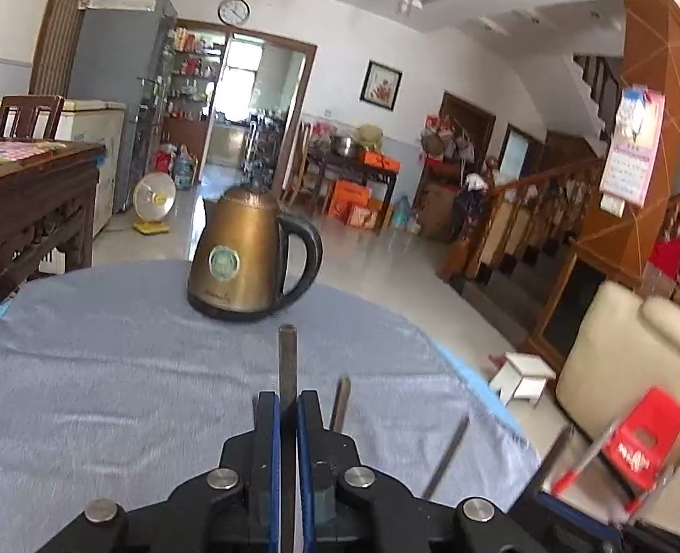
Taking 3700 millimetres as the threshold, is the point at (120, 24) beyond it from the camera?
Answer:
No
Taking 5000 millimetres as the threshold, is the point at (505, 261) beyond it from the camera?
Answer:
No
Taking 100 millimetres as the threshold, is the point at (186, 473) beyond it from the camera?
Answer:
Yes
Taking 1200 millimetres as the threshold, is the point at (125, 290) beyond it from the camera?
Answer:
No
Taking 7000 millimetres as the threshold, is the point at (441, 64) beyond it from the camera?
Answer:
No
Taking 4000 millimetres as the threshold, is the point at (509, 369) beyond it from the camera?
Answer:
No
